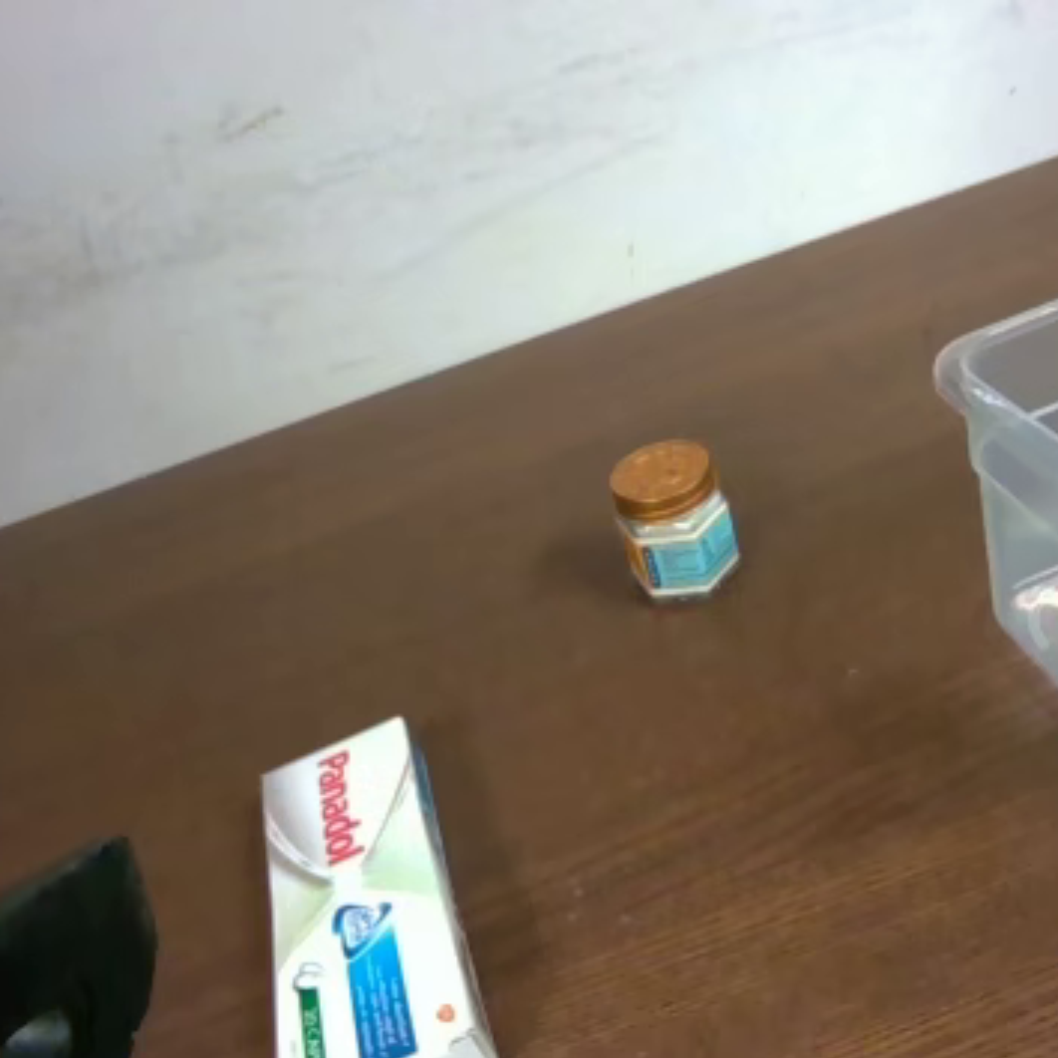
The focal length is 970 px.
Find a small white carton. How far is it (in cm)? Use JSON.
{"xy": [375, 987], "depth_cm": 24.8}
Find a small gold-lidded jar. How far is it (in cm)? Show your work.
Position in the image: (673, 512)
Endpoints: (653, 447), (698, 596)
Apparent span = sqrt((698 - 653)^2 + (596 - 447)^2) = 156 px
Physical span: about 6.0 cm
Distance = focal length * physical span / apparent span = 970 * 6.0 / 156 = 37.3 cm
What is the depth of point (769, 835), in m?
0.287
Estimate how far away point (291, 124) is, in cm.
53.1
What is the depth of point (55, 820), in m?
0.372
